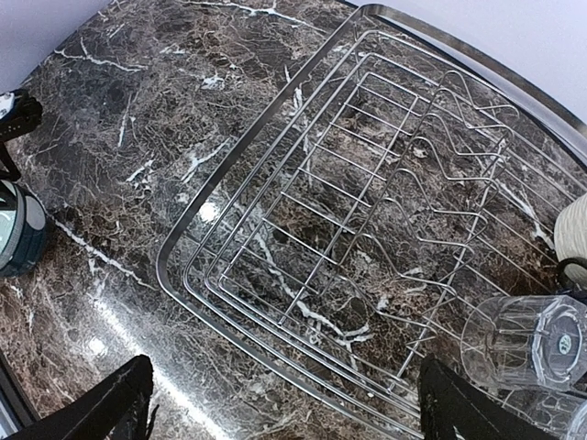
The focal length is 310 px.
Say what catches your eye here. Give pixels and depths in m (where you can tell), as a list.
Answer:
- rack [304, 210]: 0.303 m
- clear glass tumbler [527, 344]

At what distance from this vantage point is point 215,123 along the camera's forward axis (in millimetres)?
343

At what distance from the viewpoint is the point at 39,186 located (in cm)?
34.1

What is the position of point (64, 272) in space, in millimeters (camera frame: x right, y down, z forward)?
(-256, 60, 301)

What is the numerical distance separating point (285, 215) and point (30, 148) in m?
0.412

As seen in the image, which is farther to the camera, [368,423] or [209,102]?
[209,102]

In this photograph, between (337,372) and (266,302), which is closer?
(337,372)

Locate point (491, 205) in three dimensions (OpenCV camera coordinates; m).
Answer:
(0.223, -0.016, 0.290)

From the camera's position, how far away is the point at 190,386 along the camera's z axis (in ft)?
0.849

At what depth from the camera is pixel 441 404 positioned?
7.6 centimetres

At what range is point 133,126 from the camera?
35.3cm

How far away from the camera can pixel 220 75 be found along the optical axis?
36.6cm

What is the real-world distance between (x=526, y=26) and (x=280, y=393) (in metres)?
0.493

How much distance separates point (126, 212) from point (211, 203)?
0.102m

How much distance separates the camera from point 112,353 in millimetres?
271

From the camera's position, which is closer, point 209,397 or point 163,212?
point 209,397

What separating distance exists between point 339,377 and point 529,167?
0.326m

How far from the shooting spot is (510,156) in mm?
305
